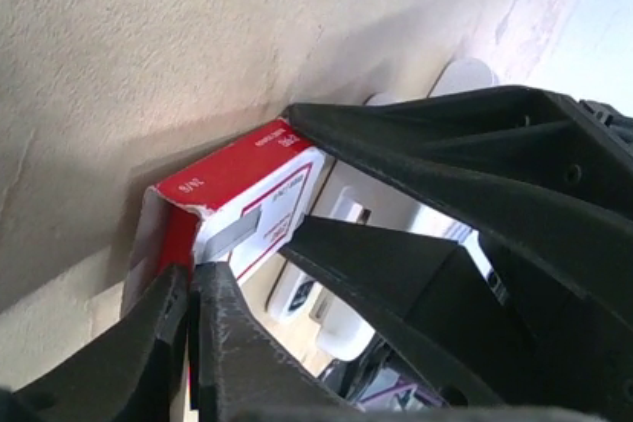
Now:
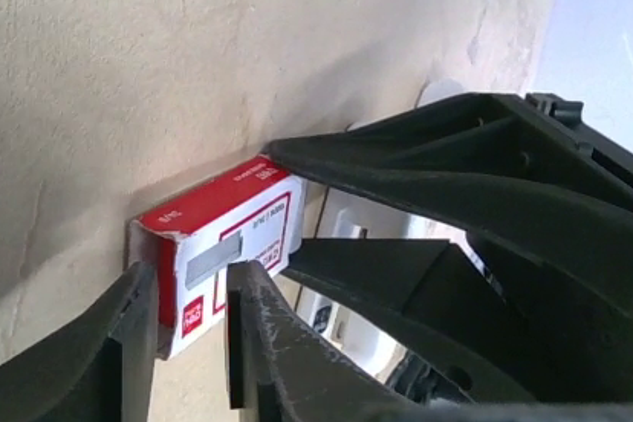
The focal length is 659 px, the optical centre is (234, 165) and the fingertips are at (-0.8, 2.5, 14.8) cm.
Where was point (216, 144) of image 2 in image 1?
[236, 102]
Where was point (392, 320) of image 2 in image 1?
[393, 325]
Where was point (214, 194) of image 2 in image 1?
[236, 162]
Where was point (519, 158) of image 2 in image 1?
[569, 170]
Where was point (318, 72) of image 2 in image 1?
[355, 34]
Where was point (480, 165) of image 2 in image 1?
[524, 171]
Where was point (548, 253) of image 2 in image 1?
[595, 286]
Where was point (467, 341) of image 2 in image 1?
[469, 362]
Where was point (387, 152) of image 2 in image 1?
[422, 138]
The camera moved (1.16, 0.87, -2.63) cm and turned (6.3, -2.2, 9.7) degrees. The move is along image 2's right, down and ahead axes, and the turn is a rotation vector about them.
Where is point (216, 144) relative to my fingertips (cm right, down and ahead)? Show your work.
Match in image 1: (236, 102)
Lens distortion: small
Corrected for the turn = (236, 102) rotated by (-6.3, 2.2, -9.7) degrees = (257, 173)
Disparity in x = 257 − 216 = 41 px
Pixels from centre = 257 − 234 = 23 px
Depth = (focal length × move right − pixels from centre × move ahead) / disparity = (659 × 1.16 − 23 × (-2.63)) / 41 = (764.44 − (-60.49)) / 41 = 824.93 / 41 = 20.1 cm
Right of the camera = (x − centre x) × depth / focal length = (216 − 234) × 20.1 / 659 = -0.5 cm
Down from the camera = (y − centre y) × depth / focal length = (144 − 165) × 20.1 / 659 = -0.6 cm
From the fingertips = (right, down, depth) − fingertips = (-0.5, -0.6, 20.1) − (-0.8, 2.5, 14.8) = (0.3, -3.1, 5.3) cm
Would the fingertips close on that exact spot? no
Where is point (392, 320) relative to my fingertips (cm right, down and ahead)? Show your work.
Match in image 1: (393, 325)
Lens distortion: small
Corrected for the turn = (393, 325) rotated by (-6.3, 2.2, -9.7) degrees = (458, 373)
Disparity in x = 458 − 392 = 66 px
Pixels from centre = 458 − 234 = 224 px
Depth = (focal length × move right − pixels from centre × move ahead) / disparity = (659 × 1.16 − 224 × (-2.63)) / 66 = (764.44 − (-589.12)) / 66 = 1353.56 / 66 = 20.5 cm
Right of the camera = (x − centre x) × depth / focal length = (392 − 234) × 20.5 / 659 = 4.9 cm
Down from the camera = (y − centre y) × depth / focal length = (320 − 165) × 20.5 / 659 = 4.8 cm
From the fingertips = (right, down, depth) − fingertips = (4.9, 4.8, 20.5) − (-0.8, 2.5, 14.8) = (5.7, 2.3, 5.7) cm
Would the fingertips close on that exact spot? no
